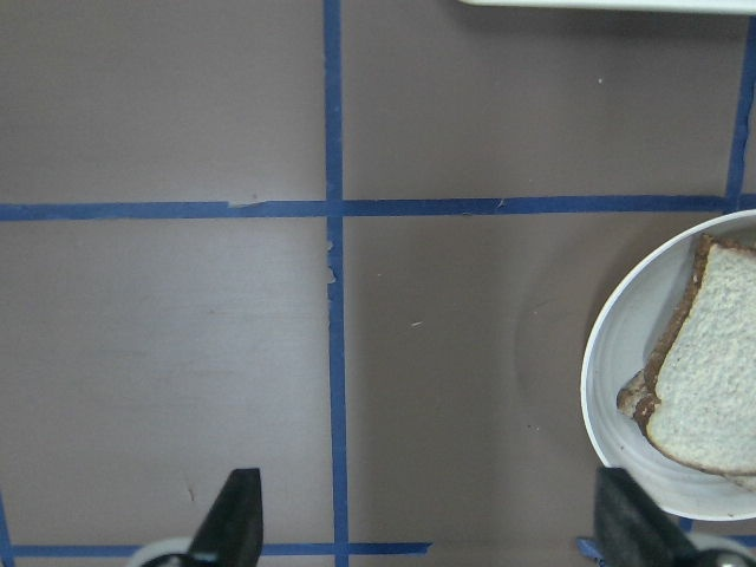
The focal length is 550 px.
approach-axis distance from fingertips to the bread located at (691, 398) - 162 millimeters
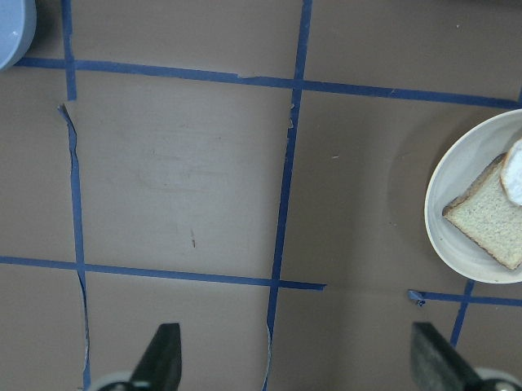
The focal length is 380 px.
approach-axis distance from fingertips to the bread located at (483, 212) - 262 millimeters
